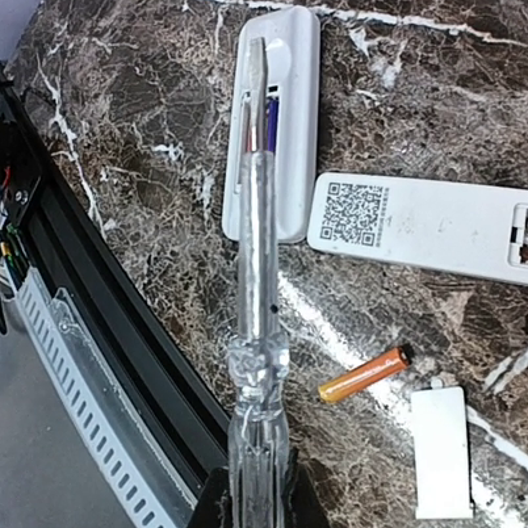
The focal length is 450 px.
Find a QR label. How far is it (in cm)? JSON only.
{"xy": [353, 216], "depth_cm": 18.7}
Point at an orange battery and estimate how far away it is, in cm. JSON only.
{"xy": [392, 361], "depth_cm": 18.2}
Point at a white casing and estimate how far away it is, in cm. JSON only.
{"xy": [444, 226], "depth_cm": 16.5}
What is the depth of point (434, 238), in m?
0.167
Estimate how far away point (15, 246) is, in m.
0.396
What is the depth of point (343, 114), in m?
0.217
